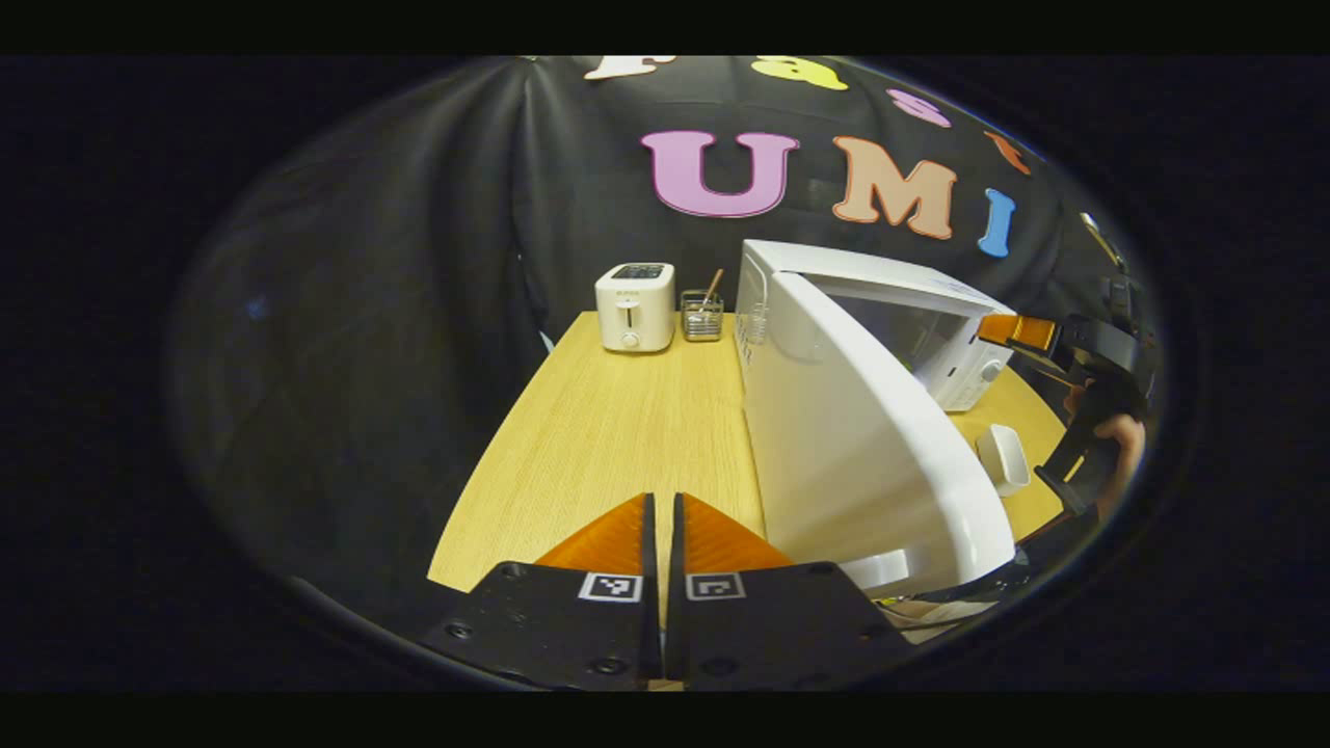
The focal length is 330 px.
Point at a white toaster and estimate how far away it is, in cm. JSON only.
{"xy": [635, 289], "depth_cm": 50.6}
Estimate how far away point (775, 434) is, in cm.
30.6
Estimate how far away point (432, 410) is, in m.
0.488
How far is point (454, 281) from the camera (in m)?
0.499
